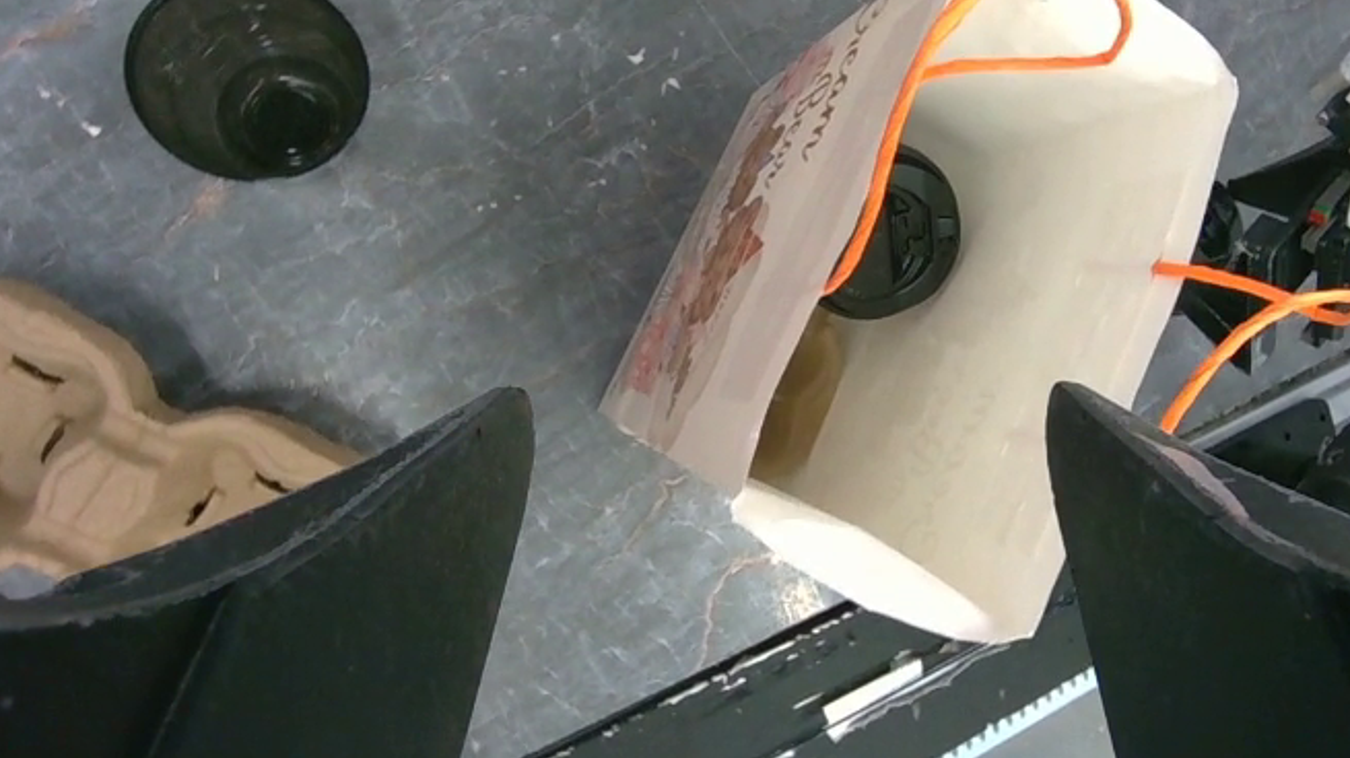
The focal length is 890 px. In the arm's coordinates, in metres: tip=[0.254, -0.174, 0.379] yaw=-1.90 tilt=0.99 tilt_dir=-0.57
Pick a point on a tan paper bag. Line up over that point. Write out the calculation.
Tan paper bag: at (901, 505)
Going straight down, the gripper lands at: (561, 368)
Offset right in the picture ≈ 0.128 m
Offset up in the picture ≈ -0.059 m
Picture right, in the arm's axes = (cos(yaw), sin(yaw)) = (cos(-1.90), sin(-1.90)) = (-0.323, -0.946)
Picture up, in the arm's axes = (-sin(yaw), cos(yaw)) = (0.946, -0.323)
Move = offset right * picture right + offset up * picture up = 0.128 * (-0.323, -0.946) + (-0.059) * (0.946, -0.323) = (-0.097, -0.102) m
Target = tip + move = (0.254, -0.174) + (-0.097, -0.102) = (0.157, -0.276) m
Length of the move = sqrt((-0.097)^2 + (-0.102)^2) = 0.141 m
Lined up already (within 0.02 m)? 0.141 >= 0.02, so no
